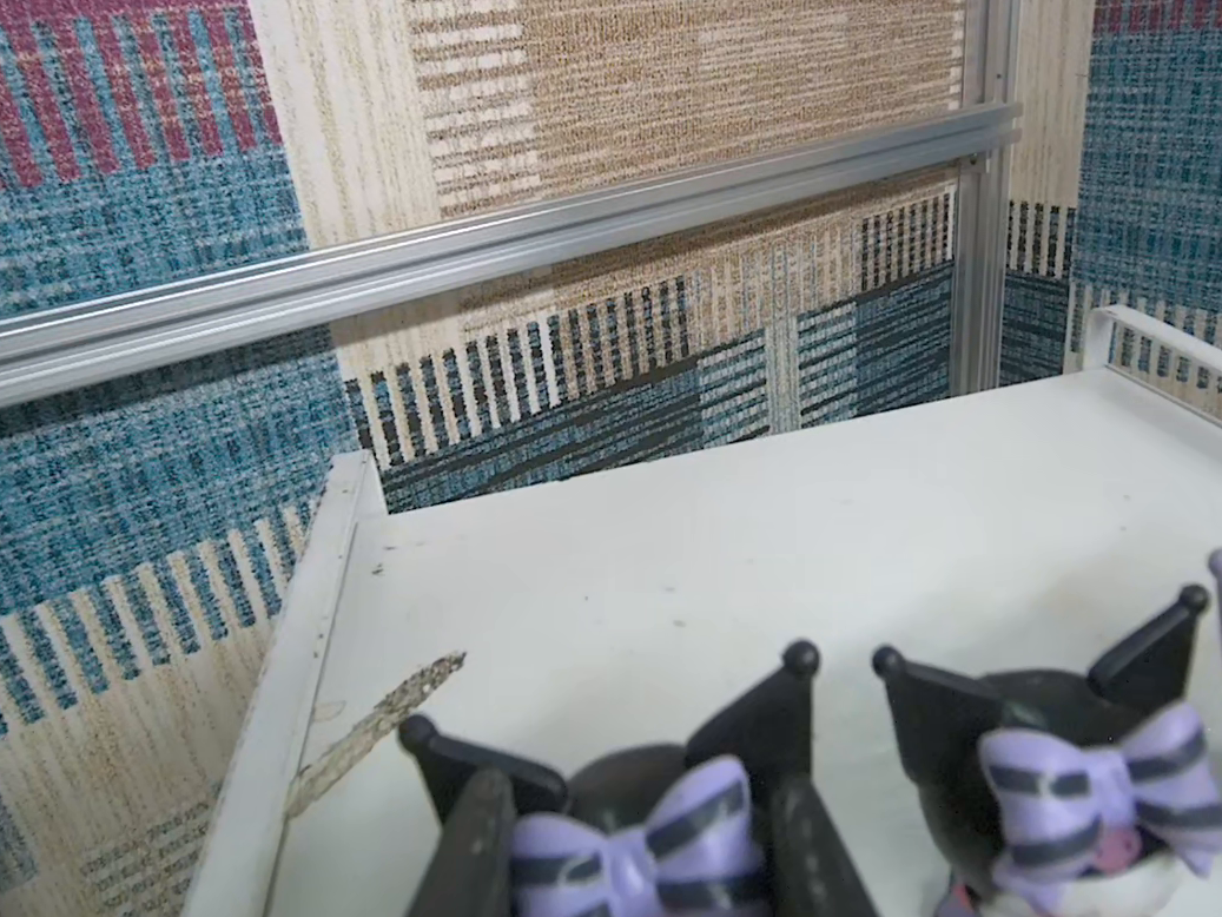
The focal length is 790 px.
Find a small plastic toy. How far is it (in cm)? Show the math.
Location: (1054, 764)
Edges: (942, 854), (1218, 798)
Size in pixels = √((1218 − 942)² + (854 − 798)²) = 282 px
Real size ≈ 3.7 cm
Distance from the camera = focal length × real size / size in pixels = 790 × 3.7 / 282 = 10.4 cm
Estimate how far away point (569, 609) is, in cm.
21.6
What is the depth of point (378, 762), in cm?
17.7
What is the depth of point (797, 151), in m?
0.553
